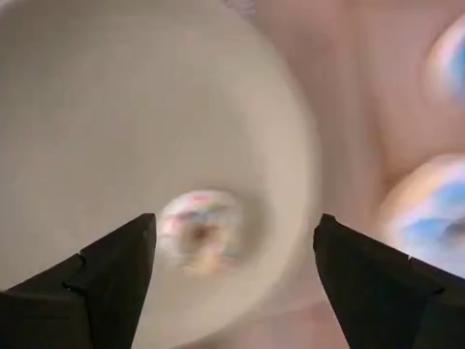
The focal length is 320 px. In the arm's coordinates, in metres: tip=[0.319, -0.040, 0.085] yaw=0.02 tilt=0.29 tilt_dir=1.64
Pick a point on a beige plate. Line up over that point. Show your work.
Beige plate: at (46, 145)
Spot straight below the gripper: (232, 204)
Offset right in the image ≈ -0.105 m
Offset up in the image ≈ 0.034 m
Image right, in the arm's axes = (cos(yaw), sin(yaw)) = (cos(0.02), sin(0.02)) = (1.000, 0.020)
Image up, in the arm's axes = (-sin(yaw), cos(yaw)) = (-0.020, 1.000)
Move = offset right × image right + offset up × image up = -0.105 × (1.000, 0.020) + 0.034 × (-0.020, 1.000) = (-0.106, 0.032) m
Target = tip + move = (0.319, -0.040) + (-0.106, 0.032) = (0.213, -0.008) m
Length of the move = √((-0.106)² + 0.032²) = 0.111 m
Lined up to begin with (within 0.02 m)? 0.111 ≥ 0.02, so no
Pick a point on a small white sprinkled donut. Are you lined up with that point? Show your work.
Small white sprinkled donut: at (201, 231)
Spot straight below the gripper: (232, 204)
Offset right in the image ≈ -0.017 m
Offset up in the image ≈ -0.015 m
Image right, in the arm's axes = (cos(yaw), sin(yaw)) = (cos(0.02), sin(0.02)) = (1.000, 0.020)
Image up, in the arm's axes = (-sin(yaw), cos(yaw)) = (-0.020, 1.000)
Move = offset right × image right + offset up × image up = -0.017 × (1.000, 0.020) + (-0.015) × (-0.020, 1.000) = (-0.017, -0.015) m
Target = tip + move = (0.319, -0.040) + (-0.017, -0.015) = (0.302, -0.055) m
Length of the move = √((-0.017)² + (-0.015)²) = 0.023 m
Lined up (within 0.02 m)? 0.023 ≥ 0.02, so no
